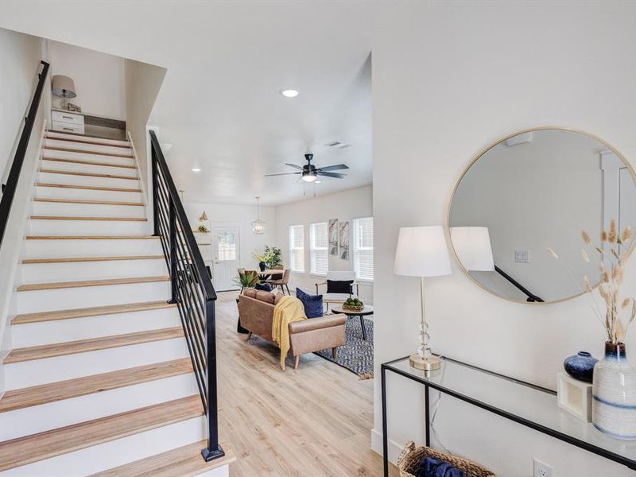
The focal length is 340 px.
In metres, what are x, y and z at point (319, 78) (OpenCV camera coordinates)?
(0.01, -1.25, 2.65)

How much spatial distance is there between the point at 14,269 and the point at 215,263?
782 cm

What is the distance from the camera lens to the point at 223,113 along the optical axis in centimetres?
334

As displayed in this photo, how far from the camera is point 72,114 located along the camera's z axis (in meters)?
5.30

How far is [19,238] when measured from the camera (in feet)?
8.12

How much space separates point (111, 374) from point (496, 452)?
2.21 meters

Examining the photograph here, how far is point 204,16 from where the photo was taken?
1.94m

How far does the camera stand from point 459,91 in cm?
181

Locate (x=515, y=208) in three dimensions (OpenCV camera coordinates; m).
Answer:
(0.94, -0.14, 1.65)

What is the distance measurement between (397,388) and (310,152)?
3487mm

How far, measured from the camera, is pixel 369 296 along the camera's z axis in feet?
24.7

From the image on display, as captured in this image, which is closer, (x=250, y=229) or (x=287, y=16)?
(x=287, y=16)

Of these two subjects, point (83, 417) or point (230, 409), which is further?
point (230, 409)

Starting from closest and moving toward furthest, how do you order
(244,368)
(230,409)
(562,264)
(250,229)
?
1. (562,264)
2. (230,409)
3. (244,368)
4. (250,229)

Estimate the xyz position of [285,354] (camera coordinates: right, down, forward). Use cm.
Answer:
(-37, 134, 387)

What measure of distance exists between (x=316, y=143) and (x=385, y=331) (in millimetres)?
2860

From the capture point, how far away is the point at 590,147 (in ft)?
4.55

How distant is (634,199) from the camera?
1.29m

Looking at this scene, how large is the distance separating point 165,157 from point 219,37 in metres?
3.14

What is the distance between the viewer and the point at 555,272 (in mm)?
1501

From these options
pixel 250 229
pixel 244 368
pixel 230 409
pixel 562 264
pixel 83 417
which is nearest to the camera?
pixel 562 264

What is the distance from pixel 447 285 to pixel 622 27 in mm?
1283

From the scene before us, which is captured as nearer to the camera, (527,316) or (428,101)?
(527,316)
